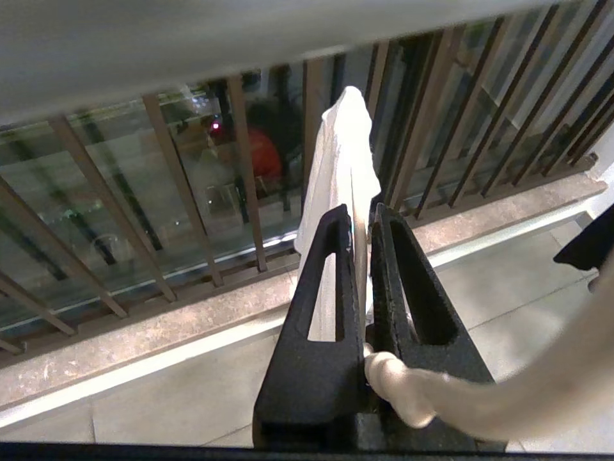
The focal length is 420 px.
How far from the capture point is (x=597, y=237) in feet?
2.879

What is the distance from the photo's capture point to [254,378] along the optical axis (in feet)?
4.254

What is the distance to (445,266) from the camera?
1472 millimetres

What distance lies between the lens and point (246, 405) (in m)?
1.266

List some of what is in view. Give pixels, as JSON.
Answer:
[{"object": "hanger", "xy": [400, 385]}, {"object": "rail", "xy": [106, 58]}]

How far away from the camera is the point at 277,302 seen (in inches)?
49.84

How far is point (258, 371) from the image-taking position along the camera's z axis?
1.301 m
